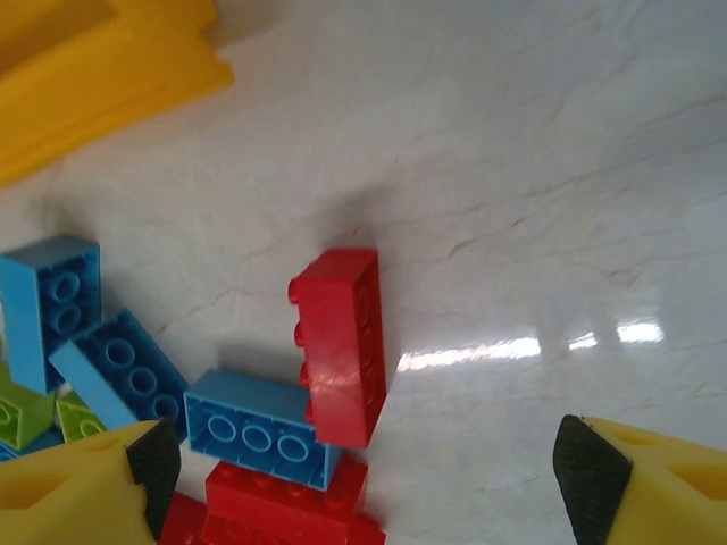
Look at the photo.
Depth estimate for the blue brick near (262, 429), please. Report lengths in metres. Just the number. 0.178
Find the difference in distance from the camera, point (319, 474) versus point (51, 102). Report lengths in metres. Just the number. 0.052
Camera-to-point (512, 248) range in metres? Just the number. 0.148
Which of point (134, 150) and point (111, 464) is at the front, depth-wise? point (111, 464)
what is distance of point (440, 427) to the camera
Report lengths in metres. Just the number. 0.182
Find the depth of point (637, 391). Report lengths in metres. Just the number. 0.154
